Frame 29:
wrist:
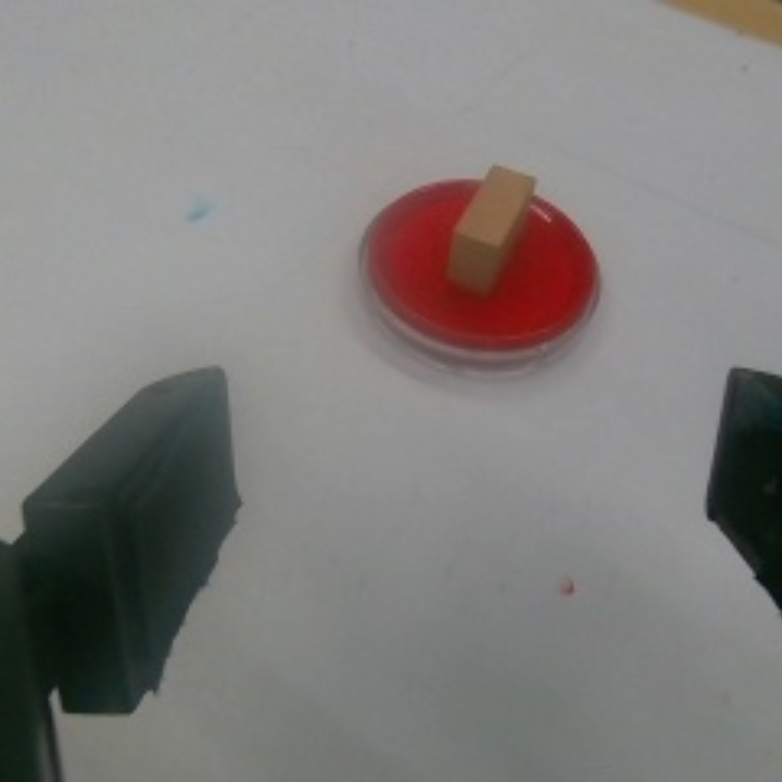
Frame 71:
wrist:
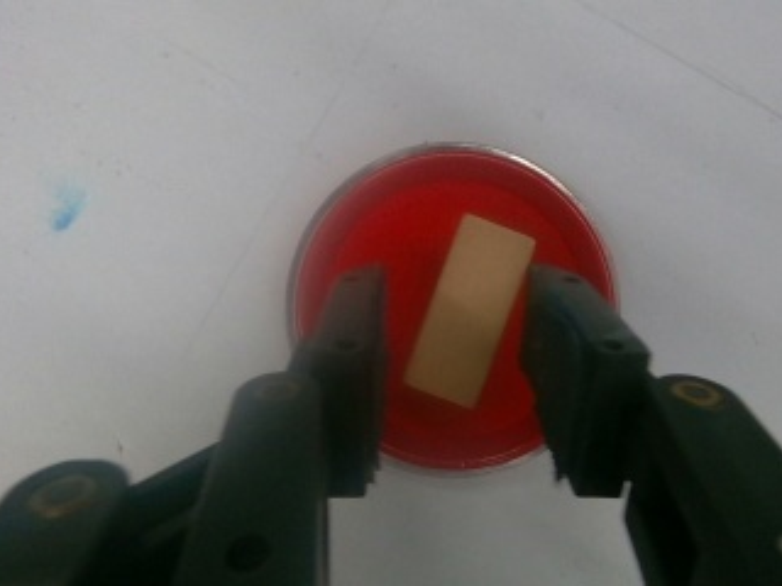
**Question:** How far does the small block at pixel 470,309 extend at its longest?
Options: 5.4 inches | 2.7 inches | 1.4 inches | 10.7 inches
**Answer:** 1.4 inches

